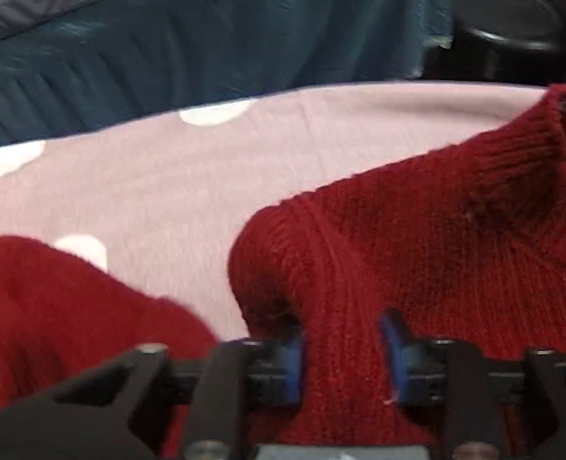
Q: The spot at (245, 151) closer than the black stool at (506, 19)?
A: yes
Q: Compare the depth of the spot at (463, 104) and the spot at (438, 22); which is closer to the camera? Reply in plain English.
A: I'd say the spot at (463, 104).
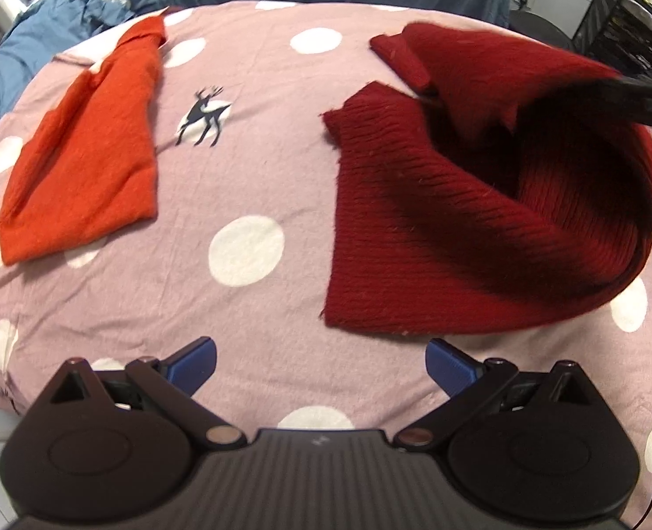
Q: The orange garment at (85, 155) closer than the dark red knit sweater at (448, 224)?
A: no
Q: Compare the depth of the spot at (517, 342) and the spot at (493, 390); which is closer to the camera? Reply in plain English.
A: I'd say the spot at (493, 390).
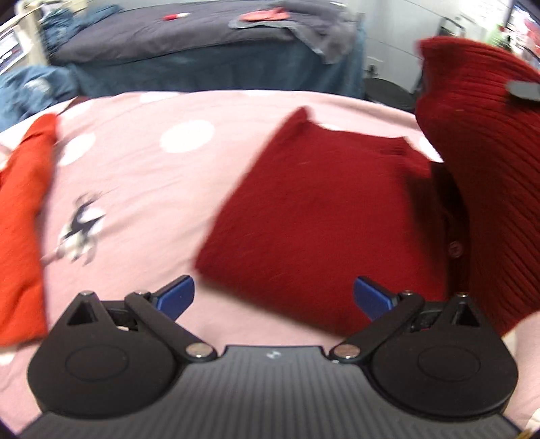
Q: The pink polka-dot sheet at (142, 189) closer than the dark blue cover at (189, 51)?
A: yes
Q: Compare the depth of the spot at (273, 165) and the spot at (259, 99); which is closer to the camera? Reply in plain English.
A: I'd say the spot at (273, 165).
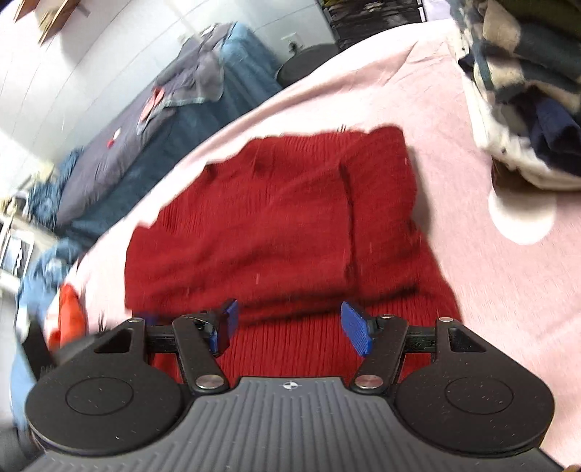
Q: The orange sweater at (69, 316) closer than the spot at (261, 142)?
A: no
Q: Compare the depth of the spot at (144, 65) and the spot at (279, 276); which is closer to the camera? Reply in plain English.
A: I'd say the spot at (279, 276).
